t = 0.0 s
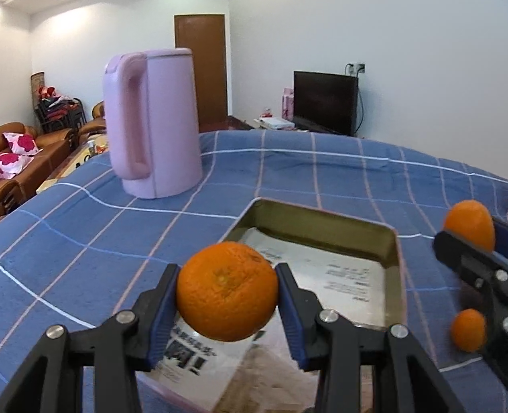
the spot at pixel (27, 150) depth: 1.721 metres
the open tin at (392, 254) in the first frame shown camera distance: 0.197 metres
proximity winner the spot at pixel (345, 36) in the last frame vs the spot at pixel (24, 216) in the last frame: the spot at pixel (24, 216) in the last frame
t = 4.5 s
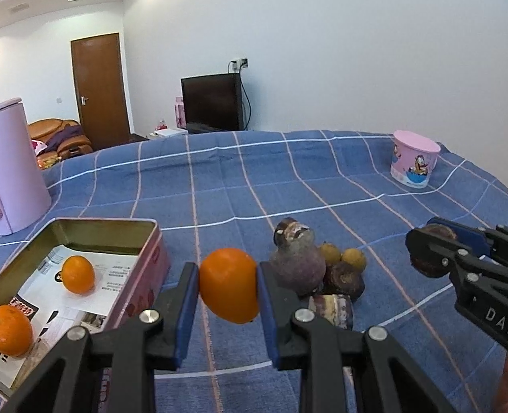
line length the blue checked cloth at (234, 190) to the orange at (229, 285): 0.270 metres
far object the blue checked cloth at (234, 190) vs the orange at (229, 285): the blue checked cloth
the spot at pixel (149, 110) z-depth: 3.069 metres
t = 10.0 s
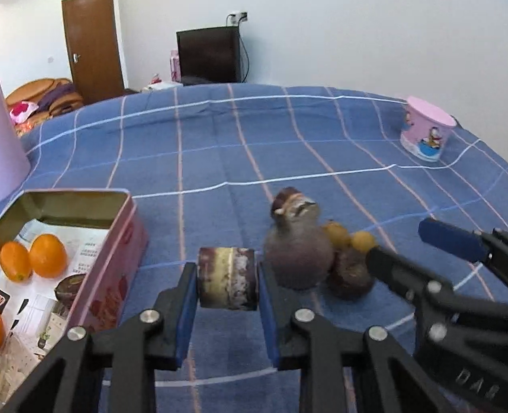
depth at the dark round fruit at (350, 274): 0.152 metres
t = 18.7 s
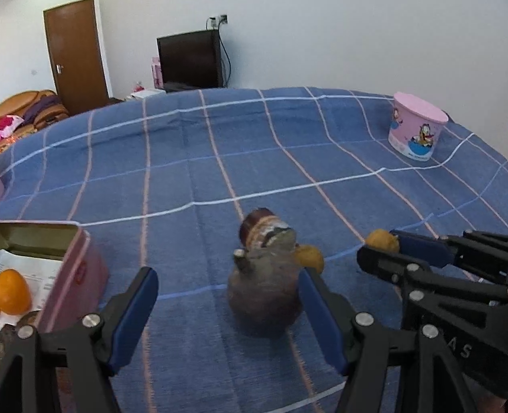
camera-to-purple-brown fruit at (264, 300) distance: 0.118 metres
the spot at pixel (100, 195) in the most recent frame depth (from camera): 0.239 metres
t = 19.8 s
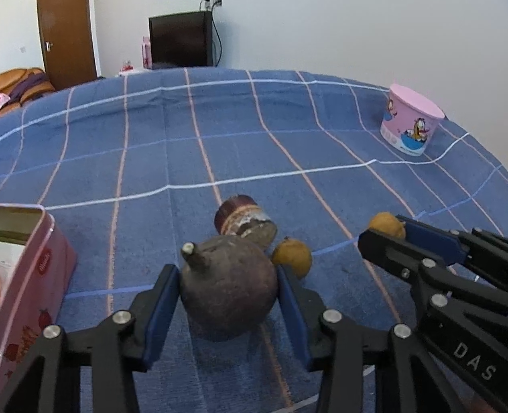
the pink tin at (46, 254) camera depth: 0.105 metres
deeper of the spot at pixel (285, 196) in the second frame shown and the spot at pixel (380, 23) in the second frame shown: the spot at pixel (380, 23) in the second frame shown
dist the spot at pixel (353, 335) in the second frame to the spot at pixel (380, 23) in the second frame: 1.295 metres
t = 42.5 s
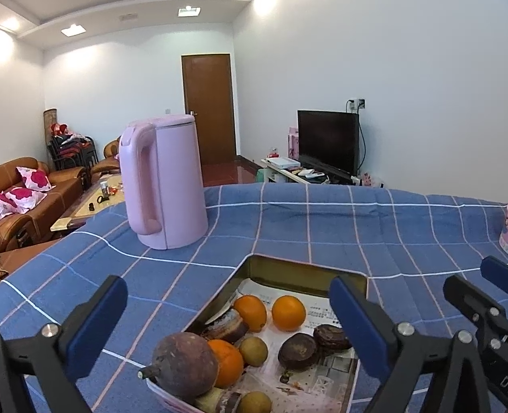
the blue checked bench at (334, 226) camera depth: 0.432 metres
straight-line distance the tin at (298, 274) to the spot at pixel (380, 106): 1.575 metres
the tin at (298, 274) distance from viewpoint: 0.286 metres
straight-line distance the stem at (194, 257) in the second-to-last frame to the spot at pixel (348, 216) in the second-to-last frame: 0.151 metres
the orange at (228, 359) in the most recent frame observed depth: 0.172 metres
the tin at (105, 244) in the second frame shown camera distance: 0.236 metres
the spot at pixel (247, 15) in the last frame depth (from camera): 2.941 metres
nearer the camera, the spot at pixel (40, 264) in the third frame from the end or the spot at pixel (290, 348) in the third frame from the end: the spot at pixel (290, 348) in the third frame from the end
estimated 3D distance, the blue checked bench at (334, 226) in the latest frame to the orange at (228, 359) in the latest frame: 0.321 metres
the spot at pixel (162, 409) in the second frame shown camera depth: 0.106 metres
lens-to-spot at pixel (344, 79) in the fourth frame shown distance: 1.013 metres
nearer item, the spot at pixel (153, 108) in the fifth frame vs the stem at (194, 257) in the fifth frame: the stem at (194, 257) in the fifth frame
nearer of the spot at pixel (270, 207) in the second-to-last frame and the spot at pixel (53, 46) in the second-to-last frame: the spot at pixel (270, 207) in the second-to-last frame
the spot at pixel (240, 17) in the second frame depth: 1.374 metres
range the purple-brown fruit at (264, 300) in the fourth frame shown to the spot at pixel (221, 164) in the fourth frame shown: 0.202 metres
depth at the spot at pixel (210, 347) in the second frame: 0.153 metres
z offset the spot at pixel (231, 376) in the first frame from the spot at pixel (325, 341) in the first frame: 0.063 metres
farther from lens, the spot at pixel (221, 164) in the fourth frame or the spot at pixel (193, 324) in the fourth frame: the spot at pixel (221, 164) in the fourth frame
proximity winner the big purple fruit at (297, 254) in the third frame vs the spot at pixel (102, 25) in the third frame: the big purple fruit at (297, 254) in the third frame
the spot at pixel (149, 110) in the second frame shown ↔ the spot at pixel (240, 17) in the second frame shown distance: 2.199 metres
